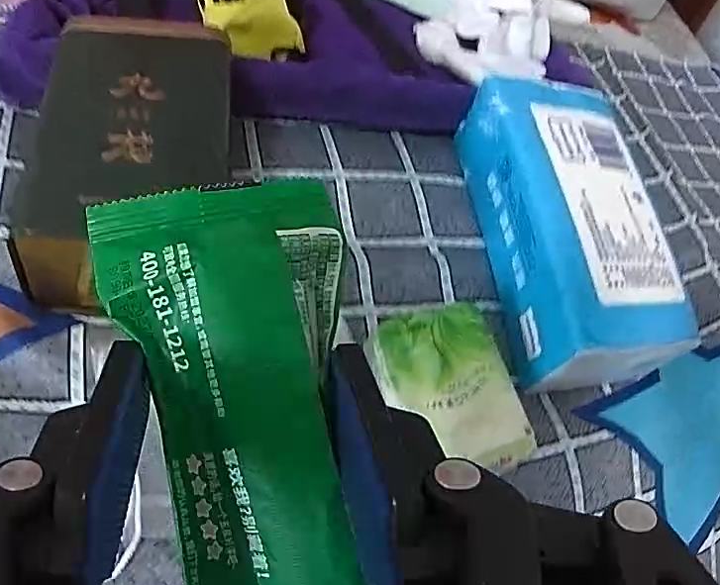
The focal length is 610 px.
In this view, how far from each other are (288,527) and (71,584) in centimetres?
5.4

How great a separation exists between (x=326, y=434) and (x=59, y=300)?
158 millimetres

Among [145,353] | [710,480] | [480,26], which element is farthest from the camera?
[480,26]

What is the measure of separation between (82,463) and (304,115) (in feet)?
0.87

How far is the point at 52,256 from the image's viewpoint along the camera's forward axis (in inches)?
7.70

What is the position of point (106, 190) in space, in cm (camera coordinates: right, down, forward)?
(-8.7, -3.5, 19.6)

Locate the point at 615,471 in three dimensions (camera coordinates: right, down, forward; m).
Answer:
(0.132, 0.093, 0.282)

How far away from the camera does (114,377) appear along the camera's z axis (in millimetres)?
103

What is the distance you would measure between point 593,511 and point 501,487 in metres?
0.22

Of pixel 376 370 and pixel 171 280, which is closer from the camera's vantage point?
pixel 171 280

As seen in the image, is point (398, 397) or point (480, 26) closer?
point (398, 397)

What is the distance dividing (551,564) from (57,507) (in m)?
0.07

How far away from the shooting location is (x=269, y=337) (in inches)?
4.70

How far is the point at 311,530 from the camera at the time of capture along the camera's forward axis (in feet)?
0.38

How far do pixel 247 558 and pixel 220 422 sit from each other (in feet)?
0.09

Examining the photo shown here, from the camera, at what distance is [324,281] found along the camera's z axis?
128 mm

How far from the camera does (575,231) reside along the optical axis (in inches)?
10.66

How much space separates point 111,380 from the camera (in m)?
0.10

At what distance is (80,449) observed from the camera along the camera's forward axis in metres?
0.08

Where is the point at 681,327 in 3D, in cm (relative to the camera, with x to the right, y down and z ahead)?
(15.9, 2.2, 27.0)

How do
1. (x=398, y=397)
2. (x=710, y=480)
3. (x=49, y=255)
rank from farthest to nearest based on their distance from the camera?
(x=710, y=480), (x=398, y=397), (x=49, y=255)

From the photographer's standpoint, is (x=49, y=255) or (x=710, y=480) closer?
(x=49, y=255)

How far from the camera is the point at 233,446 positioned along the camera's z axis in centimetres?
11.6
